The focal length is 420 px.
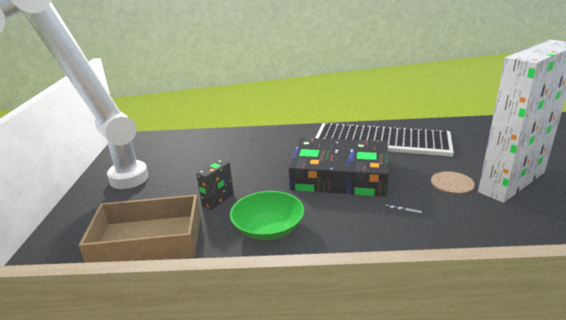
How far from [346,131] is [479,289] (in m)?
0.710

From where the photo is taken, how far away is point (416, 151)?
106.8 centimetres

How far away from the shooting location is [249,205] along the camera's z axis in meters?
0.861

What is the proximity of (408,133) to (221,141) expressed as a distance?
1.724 ft

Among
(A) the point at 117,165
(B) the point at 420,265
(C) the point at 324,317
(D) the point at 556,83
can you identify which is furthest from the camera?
(A) the point at 117,165

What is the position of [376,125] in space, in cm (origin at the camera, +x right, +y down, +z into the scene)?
(27.9, -10.5, 124.8)

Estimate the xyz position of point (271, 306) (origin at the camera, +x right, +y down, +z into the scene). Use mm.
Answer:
(-15, 186, 530)

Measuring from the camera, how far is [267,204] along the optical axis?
2.856 ft

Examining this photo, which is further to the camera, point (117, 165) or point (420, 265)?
point (117, 165)

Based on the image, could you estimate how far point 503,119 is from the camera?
2.647 ft

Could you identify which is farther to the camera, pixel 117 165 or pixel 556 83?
pixel 117 165

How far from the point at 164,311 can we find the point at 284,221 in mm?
351

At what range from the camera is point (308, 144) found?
1023mm

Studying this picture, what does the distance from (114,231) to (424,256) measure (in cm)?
61.4

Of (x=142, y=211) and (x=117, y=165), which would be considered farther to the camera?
(x=117, y=165)

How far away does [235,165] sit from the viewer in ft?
3.502

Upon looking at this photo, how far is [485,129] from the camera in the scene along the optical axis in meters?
1.185

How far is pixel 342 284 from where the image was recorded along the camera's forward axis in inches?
20.14

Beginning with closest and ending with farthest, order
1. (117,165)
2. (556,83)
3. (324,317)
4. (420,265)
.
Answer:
(420,265) → (324,317) → (556,83) → (117,165)

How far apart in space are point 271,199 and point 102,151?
587 millimetres

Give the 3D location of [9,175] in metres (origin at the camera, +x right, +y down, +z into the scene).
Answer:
(-0.523, 0.030, 0.797)

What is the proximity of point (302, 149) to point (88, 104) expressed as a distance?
486 millimetres

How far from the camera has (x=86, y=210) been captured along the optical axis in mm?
920
